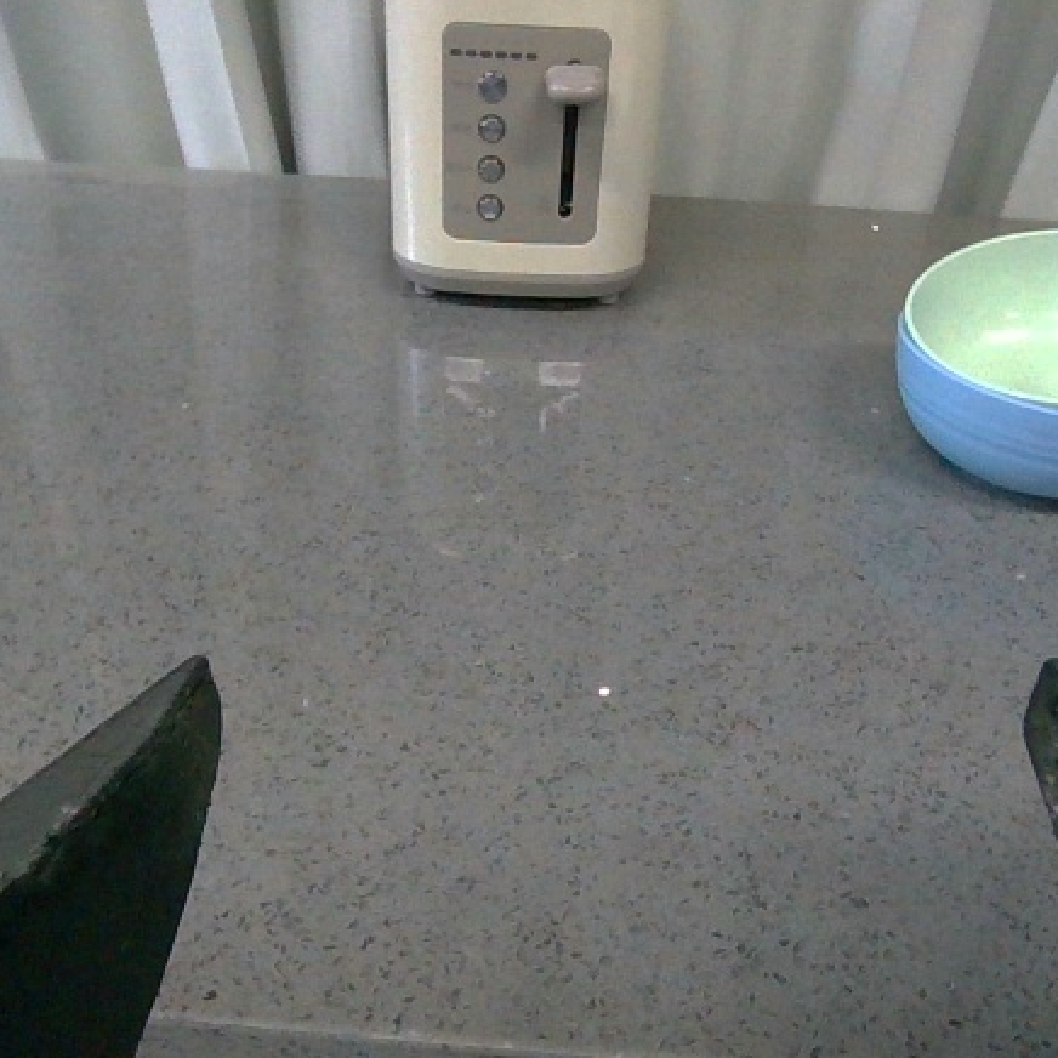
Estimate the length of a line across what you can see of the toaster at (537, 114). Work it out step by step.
Physical size ≈ 14.2 cm
Edges: (389, 108), (655, 119)
Size in pixels = sqrt((655 - 389)^2 + (119 - 108)^2) = 266 px
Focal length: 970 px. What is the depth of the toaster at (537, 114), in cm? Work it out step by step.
Distance = focal length * physical size / size in pixels = 970 * 14.2 / 266 = 51.8 cm
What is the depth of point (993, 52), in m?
0.724
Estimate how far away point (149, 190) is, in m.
0.742
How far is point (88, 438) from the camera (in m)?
0.435
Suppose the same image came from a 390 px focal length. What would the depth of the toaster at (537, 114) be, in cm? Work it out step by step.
Distance = focal length * physical size / size in pixels = 390 * 14.2 / 266 = 20.8 cm
